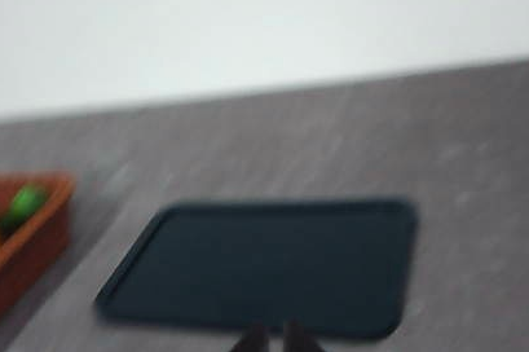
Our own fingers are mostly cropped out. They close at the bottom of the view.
- Would moving the gripper 0.1 metres in its pointing direction leave it still before the dark tray at x=264, y=265? True or false?
- true
- how far is the dark tray at x=264, y=265 off the gripper centerline, left or right?
- Should be 0.007 metres to the left.
